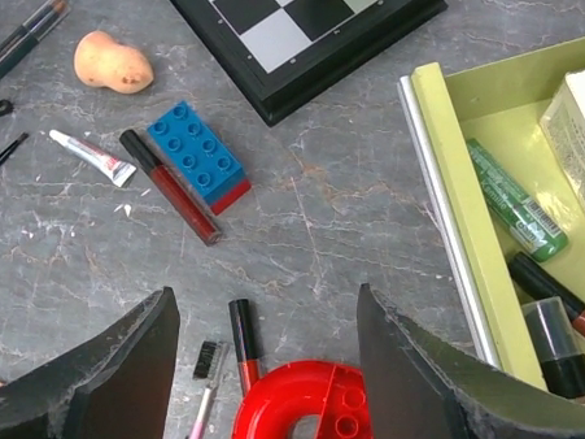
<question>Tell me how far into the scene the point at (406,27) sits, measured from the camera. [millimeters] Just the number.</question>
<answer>404</answer>
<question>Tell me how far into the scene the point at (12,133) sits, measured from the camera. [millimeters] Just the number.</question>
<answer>417</answer>
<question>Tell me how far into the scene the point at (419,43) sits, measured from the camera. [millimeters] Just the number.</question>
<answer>407</answer>
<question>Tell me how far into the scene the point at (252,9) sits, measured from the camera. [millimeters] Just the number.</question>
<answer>384</answer>
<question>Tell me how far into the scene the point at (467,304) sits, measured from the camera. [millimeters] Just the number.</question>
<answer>232</answer>
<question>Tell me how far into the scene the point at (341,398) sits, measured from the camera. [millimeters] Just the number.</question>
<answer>316</answer>
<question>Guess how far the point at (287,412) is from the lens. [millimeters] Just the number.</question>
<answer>322</answer>
